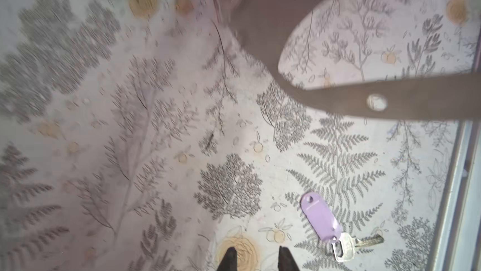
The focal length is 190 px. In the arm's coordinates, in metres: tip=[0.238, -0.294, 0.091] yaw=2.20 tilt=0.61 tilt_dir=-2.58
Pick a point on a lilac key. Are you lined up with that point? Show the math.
Lilac key: pixel (316, 209)
Spot straight below the gripper: (252, 221)
Gap right in the picture ~ 0.061 m
Gap up in the picture ~ 0.010 m
Picture right, in the arm's axes = (cos(yaw), sin(yaw)) = (cos(2.20), sin(2.20)) = (-0.589, 0.808)
Picture up, in the arm's axes = (-sin(yaw), cos(yaw)) = (-0.808, -0.589)
Move = gap right * picture right + gap up * picture up = 0.061 * (-0.589, 0.808) + 0.010 * (-0.808, -0.589) = (-0.044, 0.043) m
New position = tip + move = (0.238, -0.294) + (-0.044, 0.043) = (0.194, -0.251) m
Length of the move = sqrt((-0.044)**2 + 0.043**2) = 0.062 m
Lined up (within 0.02 m)? 0.062 >= 0.02, so no
